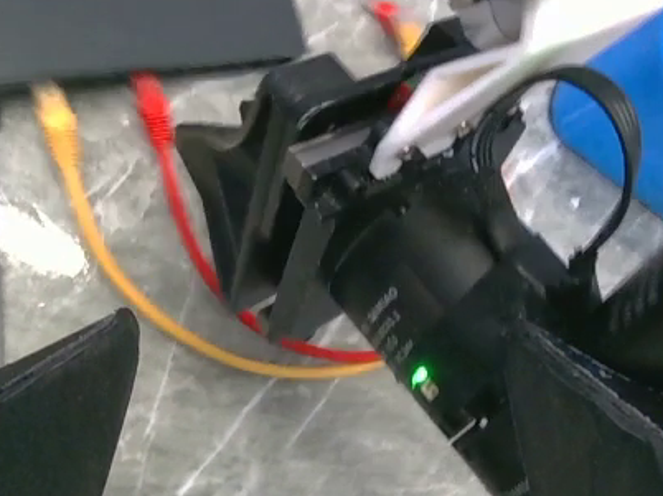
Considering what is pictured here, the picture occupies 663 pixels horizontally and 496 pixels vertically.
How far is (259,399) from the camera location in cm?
33.2

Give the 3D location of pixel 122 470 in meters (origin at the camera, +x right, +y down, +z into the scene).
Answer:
(-0.097, 0.103, 0.299)

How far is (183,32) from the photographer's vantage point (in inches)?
12.51

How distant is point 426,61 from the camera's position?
17.0 centimetres

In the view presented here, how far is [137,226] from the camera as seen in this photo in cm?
31.7

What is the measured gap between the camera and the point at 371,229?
0.18 metres

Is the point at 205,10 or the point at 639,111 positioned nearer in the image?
the point at 205,10

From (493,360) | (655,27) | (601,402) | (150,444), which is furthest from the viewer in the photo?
(655,27)

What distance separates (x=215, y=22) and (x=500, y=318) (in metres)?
0.23

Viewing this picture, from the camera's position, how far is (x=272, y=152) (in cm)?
17.1

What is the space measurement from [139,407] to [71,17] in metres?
0.18

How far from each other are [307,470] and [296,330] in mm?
153

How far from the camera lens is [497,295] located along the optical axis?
0.16 meters

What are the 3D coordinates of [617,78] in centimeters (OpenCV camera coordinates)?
(17.2, -10.2, 38.3)

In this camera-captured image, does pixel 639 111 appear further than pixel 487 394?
Yes

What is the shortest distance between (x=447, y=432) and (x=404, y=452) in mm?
206

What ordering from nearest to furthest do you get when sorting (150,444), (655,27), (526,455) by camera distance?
(526,455) → (150,444) → (655,27)

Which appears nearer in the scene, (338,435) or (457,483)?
(338,435)

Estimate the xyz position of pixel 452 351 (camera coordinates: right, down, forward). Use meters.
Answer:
(0.031, 0.027, 0.165)

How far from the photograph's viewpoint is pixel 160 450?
308 millimetres

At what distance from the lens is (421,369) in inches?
6.74

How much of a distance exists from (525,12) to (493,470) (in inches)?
4.28

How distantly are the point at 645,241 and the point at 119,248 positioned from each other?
1.242ft
